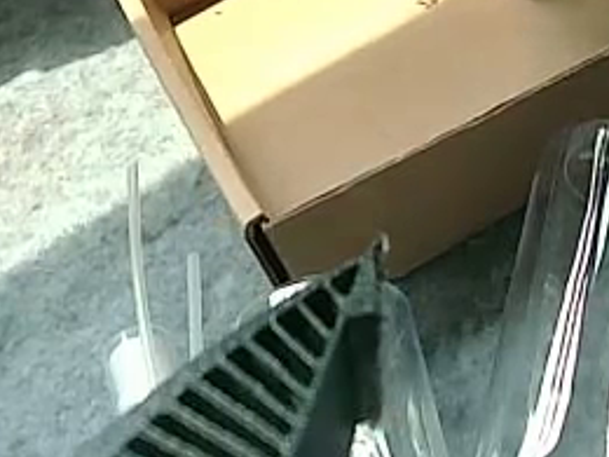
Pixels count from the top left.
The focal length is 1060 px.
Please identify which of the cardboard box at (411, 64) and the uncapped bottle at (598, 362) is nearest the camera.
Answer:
uncapped bottle
